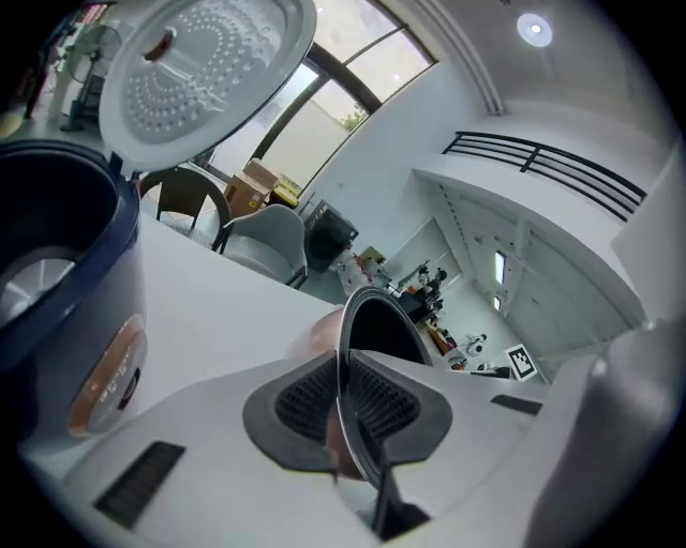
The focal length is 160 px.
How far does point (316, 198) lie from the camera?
8.343ft

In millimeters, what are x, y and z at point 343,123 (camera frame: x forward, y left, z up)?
(2214, -46, 2535)

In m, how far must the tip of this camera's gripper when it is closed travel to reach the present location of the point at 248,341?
0.28

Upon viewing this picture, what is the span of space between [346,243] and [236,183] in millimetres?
1697

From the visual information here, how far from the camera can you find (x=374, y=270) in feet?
11.25

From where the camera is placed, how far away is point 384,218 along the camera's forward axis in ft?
10.59

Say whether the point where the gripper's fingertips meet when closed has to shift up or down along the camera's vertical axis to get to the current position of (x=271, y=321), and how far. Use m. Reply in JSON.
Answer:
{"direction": "down", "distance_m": 0.068}

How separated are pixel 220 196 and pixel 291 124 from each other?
7.563 feet

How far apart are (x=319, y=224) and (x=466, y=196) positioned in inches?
106.44

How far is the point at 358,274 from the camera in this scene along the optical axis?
2769mm

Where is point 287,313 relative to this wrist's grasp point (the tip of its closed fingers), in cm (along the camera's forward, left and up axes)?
(32.2, 15.4, -6.1)

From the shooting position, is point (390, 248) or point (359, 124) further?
point (390, 248)

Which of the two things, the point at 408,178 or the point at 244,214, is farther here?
the point at 408,178

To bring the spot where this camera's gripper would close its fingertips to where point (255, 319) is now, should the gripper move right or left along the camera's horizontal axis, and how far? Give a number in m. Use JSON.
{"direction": "left", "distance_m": 0.202}

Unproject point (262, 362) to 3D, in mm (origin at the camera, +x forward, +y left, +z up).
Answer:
(280, 155, -179)

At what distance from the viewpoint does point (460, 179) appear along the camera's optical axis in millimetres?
1819

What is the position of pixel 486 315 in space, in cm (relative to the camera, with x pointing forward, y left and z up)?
(476.1, -536.1, -160.4)

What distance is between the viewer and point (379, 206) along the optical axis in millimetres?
3037

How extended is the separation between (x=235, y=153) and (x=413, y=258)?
458.4 cm

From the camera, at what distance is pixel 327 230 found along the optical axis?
2131 millimetres

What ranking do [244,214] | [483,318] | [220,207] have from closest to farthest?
[220,207] < [244,214] < [483,318]

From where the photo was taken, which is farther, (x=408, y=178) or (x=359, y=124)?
(x=408, y=178)

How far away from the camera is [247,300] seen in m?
0.36

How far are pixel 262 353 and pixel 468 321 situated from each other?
7.13 meters

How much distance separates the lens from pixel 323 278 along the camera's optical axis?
2510 millimetres

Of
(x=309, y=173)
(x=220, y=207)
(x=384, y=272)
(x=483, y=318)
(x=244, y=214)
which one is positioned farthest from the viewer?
(x=483, y=318)

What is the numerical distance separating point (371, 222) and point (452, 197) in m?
1.85
